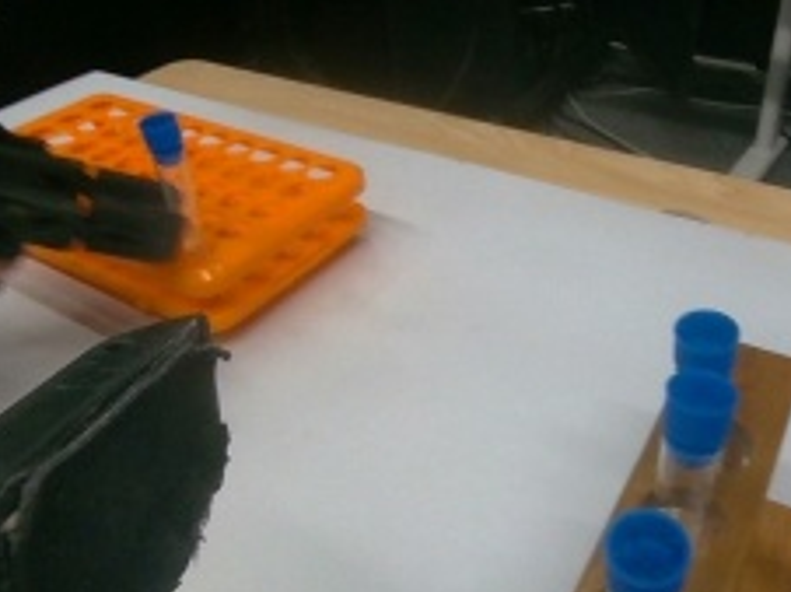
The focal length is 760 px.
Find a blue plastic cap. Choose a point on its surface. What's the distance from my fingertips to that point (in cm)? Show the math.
Where the fingertips would meet: pixel (559, 348), depth ~ 11.2 cm
Blue plastic cap: pixel (698, 390), depth ~ 17.6 cm
Ahead = object depth - fingertip depth = 17.6 - 11.2 = 6.4 cm
Right of the fingertips ~ 3.7 cm
Down from the fingertips ~ 1.4 cm
Straight-line distance = sqrt(ahead**2 + right**2 + down**2) = sqrt(6.4**2 + 3.7**2 + 1.4**2) = 7.5 cm
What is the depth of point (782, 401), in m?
0.226
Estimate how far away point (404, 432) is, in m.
0.335
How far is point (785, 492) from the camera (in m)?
0.302
